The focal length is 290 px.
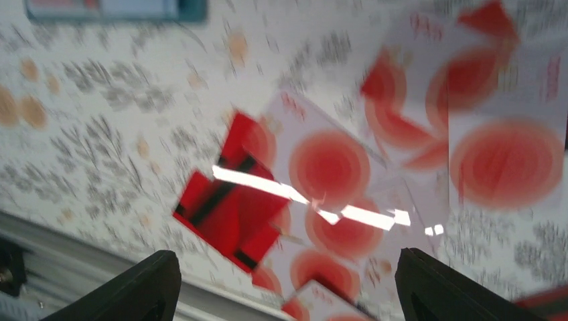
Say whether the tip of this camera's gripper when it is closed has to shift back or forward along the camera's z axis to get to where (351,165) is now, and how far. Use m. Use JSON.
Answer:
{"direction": "forward", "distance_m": 0.092}

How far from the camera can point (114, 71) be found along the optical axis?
8.76 inches

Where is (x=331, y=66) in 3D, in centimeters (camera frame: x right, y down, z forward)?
(2.8, -5.9, 17.5)

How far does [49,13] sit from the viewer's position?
0.211 meters

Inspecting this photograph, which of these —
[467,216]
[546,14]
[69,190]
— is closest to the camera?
[546,14]

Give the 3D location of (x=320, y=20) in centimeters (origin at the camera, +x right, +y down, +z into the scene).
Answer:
(2.1, -8.5, 17.0)

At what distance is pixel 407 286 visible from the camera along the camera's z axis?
88mm

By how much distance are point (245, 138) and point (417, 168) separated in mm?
115

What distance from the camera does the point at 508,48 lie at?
147mm

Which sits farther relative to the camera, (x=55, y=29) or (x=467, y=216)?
(x=55, y=29)

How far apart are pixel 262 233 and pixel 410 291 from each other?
14.9 cm

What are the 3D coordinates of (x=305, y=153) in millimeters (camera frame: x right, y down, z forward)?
(13, -6, 194)

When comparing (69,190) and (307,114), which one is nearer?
(307,114)

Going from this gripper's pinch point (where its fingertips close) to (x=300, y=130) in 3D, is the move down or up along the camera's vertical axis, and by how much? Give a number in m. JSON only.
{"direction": "up", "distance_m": 0.056}

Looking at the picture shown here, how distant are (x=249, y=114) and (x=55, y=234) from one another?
0.262m

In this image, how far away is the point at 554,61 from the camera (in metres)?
0.143

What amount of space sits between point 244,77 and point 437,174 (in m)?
0.138

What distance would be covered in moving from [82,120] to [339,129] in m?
0.220

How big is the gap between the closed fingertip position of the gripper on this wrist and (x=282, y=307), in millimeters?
166

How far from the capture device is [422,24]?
156 mm

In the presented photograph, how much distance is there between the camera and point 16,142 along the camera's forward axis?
27.8 centimetres

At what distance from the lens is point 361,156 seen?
0.184 meters

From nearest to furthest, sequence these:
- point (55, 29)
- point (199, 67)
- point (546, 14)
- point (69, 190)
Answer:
point (546, 14) → point (199, 67) → point (55, 29) → point (69, 190)

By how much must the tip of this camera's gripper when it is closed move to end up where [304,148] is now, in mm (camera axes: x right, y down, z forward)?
(11, -44, 98)

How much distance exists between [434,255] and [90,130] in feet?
0.941

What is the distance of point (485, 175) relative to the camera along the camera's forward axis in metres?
0.166

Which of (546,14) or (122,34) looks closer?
(546,14)
